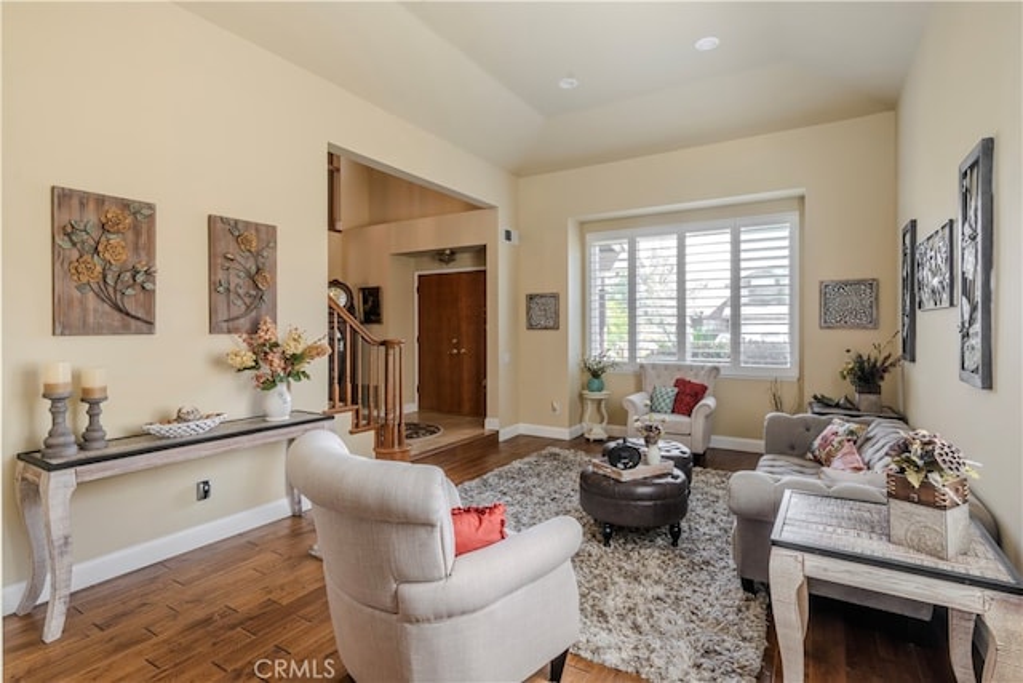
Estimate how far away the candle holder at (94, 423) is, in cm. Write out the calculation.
Opposite edges: (92, 388), (93, 450)
Actual span ≈ 32.3 cm
Span in the image = √((93 - 92)² + (450 - 388)²) = 62 px
Focal length ≈ 500 px
Distance = focal length × actual span / span in the image = 500 × 32.3 / 62 = 260.5 cm
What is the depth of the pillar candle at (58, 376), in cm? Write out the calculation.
Opposite edges: (54, 362), (54, 395)
Actual span ≈ 16.2 cm
Span in the image = 395 - 362 = 33 px
Distance = focal length × actual span / span in the image = 500 × 16.2 / 33 = 245.5 cm
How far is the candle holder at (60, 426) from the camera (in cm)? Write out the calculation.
Opposite edges: (60, 386), (59, 458)
Actual span ≈ 35.7 cm
Span in the image = √((60 - 59)² + (458 - 386)²) = 72 px
Distance = focal length × actual span / span in the image = 500 × 35.7 / 72 = 247.9 cm
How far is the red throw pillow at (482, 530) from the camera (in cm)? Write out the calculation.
Opposite edges: (452, 529), (506, 530)
Actual span ≈ 19.6 cm
Span in the image = √((506 - 452)² + (530 - 529)²) = 54 px
Distance = focal length × actual span / span in the image = 500 × 19.6 / 54 = 181.5 cm
